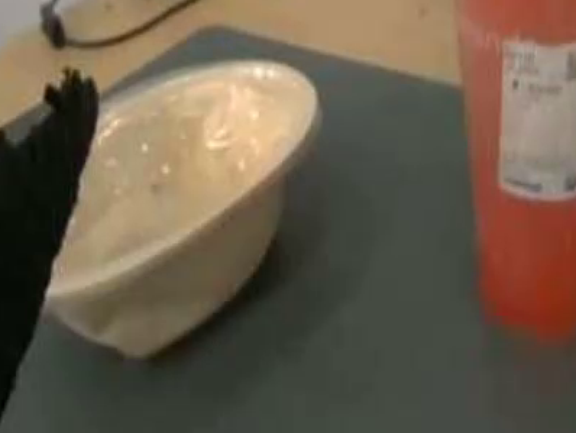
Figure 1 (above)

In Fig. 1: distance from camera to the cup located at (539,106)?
The cup located at (539,106) appears at a camera distance of 29.2 cm.
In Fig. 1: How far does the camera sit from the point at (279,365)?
Seen from the camera, the point at (279,365) lies at a depth of 38.3 cm.
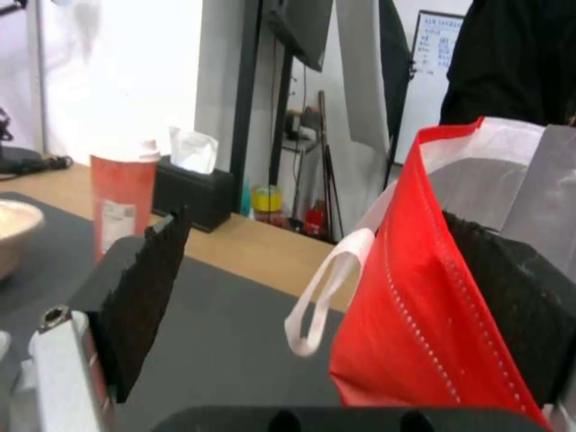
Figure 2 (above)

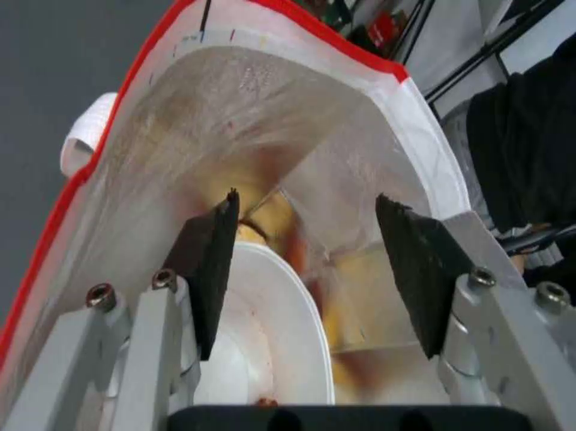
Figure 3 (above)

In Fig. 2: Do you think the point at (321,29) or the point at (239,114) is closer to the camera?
The point at (321,29) and the point at (239,114) differ in depth, and the closer of them is the point at (239,114).
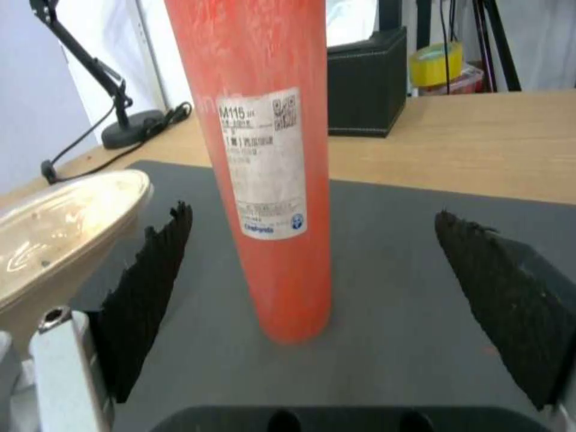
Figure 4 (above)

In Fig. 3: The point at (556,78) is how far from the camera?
The range from the camera to the point at (556,78) is 64.0 cm.
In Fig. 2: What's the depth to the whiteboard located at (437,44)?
The distance from the camera to the whiteboard located at (437,44) is 223.9 cm.
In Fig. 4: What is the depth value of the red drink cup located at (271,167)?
Relative to the camera, the red drink cup located at (271,167) sits at a depth of 14.1 cm.
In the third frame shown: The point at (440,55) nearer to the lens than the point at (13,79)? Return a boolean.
False
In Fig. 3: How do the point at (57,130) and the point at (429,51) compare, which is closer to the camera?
Comparing how far the point at (57,130) and the point at (429,51) are from the camera, the nearer is the point at (57,130).
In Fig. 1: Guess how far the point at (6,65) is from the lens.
From where the picture was taken, the point at (6,65) is about 76.2 cm away.
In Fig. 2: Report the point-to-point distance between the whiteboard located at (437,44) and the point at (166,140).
The vector from the whiteboard located at (437,44) to the point at (166,140) has a length of 221.6 cm.
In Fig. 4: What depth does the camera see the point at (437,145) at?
Measured from the camera, the point at (437,145) is 36.6 cm away.
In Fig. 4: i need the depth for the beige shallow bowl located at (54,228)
The beige shallow bowl located at (54,228) appears at a camera distance of 27.7 cm.
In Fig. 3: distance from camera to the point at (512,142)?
Along the camera's viewing axis, the point at (512,142) is 68.6 cm out.
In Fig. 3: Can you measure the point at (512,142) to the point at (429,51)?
Measured in 3D, the distance from the point at (512,142) to the point at (429,51) is 224.9 cm.
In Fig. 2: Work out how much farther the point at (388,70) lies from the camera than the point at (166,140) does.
Along the depth axis, the point at (388,70) lies beyond the point at (166,140) by 73.1 cm.
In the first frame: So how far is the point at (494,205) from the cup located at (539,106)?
A string stretched from the point at (494,205) to the cup located at (539,106) would measure 5.0 cm.
